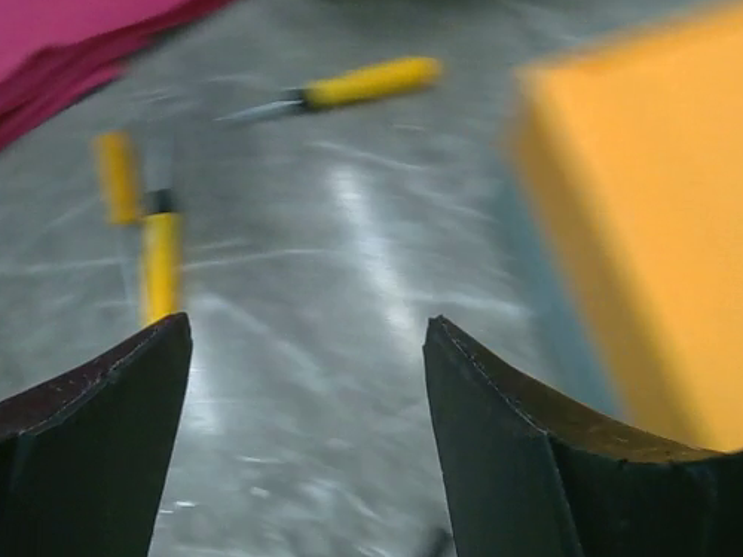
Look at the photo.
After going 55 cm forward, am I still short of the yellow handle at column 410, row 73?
No
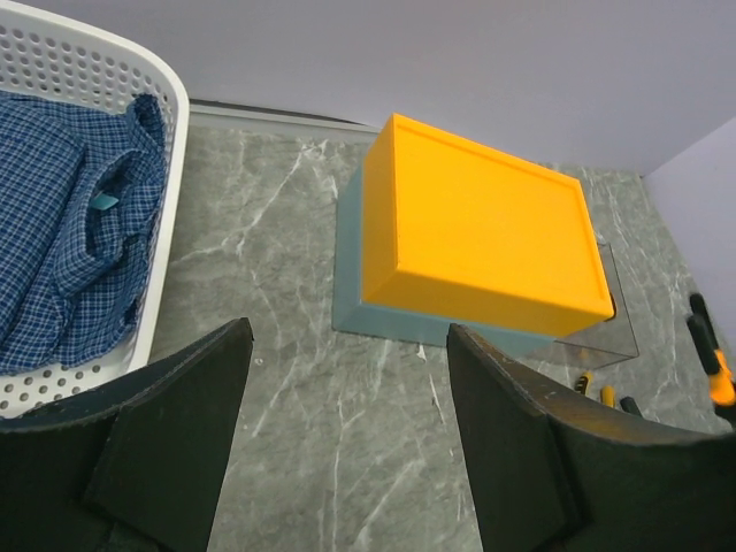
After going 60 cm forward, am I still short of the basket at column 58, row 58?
No
